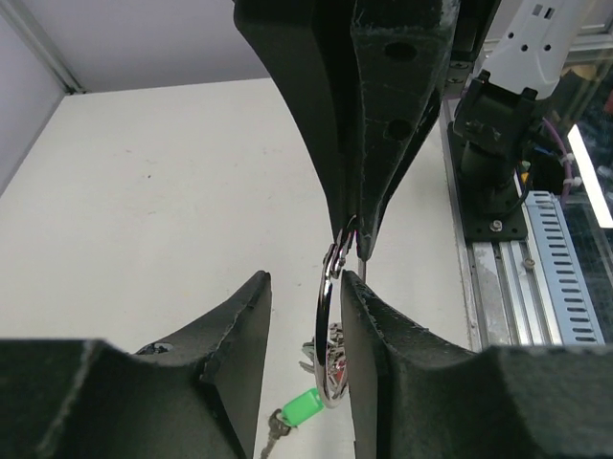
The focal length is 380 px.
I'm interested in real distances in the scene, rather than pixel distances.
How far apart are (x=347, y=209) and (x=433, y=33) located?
0.276 feet

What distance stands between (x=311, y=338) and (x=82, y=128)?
0.578 metres

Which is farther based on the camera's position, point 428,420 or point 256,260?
point 256,260

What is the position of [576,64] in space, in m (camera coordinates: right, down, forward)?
(0.436, -0.273, 0.601)

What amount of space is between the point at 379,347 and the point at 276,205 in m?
0.449

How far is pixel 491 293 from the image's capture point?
410mm

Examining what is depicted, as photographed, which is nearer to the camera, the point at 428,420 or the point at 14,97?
the point at 428,420

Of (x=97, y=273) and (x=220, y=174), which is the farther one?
(x=220, y=174)

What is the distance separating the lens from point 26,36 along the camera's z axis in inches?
27.12

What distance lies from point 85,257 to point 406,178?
455 millimetres

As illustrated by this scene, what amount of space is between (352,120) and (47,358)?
11.2 centimetres

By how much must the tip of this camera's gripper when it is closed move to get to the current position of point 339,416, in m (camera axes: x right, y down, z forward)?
(0.032, 0.162, 0.217)

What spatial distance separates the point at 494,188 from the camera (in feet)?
1.503

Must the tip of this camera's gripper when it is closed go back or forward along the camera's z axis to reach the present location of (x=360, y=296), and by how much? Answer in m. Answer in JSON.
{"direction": "back", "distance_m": 0.038}

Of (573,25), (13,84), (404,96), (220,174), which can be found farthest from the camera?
(13,84)

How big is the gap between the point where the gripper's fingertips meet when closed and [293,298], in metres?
0.296

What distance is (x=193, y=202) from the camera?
0.542 metres

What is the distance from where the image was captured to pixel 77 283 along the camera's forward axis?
0.496 m

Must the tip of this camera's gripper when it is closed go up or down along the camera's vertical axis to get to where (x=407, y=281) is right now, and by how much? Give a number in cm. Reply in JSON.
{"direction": "down", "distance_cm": 3.8}

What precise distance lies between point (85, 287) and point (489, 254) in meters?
0.510

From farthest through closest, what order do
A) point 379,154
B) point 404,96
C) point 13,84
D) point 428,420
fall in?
point 13,84 > point 379,154 > point 404,96 > point 428,420

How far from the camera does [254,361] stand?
95mm

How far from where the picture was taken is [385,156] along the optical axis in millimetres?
130

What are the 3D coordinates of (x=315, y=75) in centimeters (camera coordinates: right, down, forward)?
(0.2, -4.5, 10.6)

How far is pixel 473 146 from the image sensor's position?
0.430m

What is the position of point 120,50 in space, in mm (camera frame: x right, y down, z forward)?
(-358, -351, 711)

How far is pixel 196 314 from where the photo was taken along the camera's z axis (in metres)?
0.447
